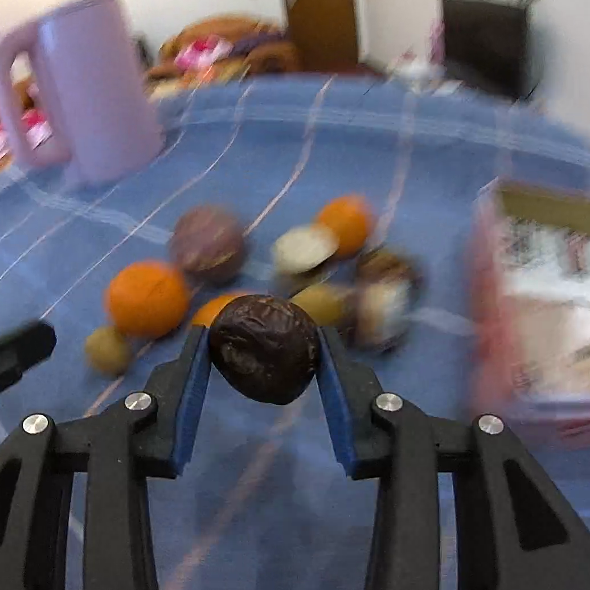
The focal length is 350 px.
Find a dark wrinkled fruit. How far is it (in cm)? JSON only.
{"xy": [263, 341], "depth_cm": 10.1}
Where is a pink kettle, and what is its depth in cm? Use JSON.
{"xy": [80, 50], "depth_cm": 28.4}
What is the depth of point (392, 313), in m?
0.149
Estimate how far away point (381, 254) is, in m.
0.191
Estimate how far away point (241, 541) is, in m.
0.101
